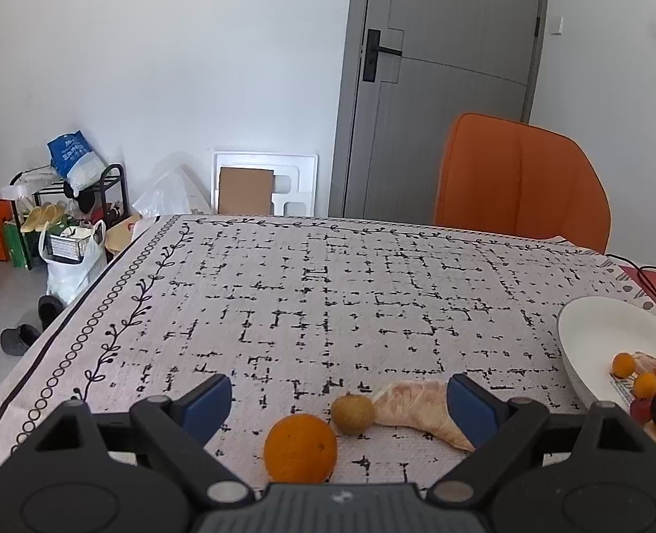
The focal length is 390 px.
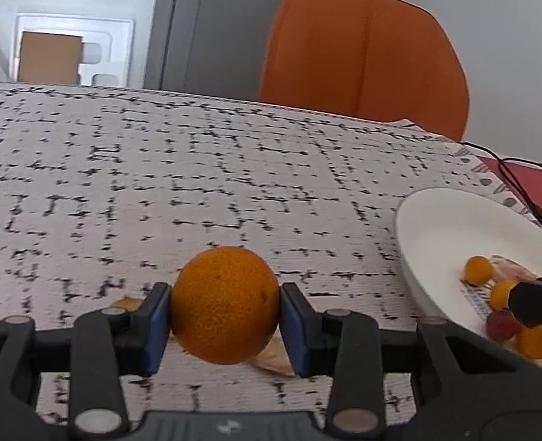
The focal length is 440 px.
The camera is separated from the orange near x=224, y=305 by 118 mm.
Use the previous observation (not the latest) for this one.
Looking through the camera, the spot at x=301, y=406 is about 234 mm away.
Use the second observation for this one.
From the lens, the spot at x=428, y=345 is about 85 mm away.
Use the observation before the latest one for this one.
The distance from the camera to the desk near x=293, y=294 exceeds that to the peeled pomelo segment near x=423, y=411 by 119 mm.
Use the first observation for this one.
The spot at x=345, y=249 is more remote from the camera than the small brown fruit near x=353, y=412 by 217 mm.
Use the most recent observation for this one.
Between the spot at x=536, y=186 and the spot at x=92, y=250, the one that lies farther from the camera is the spot at x=536, y=186.
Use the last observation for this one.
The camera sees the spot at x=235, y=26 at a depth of 1508 mm.
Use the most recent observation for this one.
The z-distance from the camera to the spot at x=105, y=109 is 395 mm.
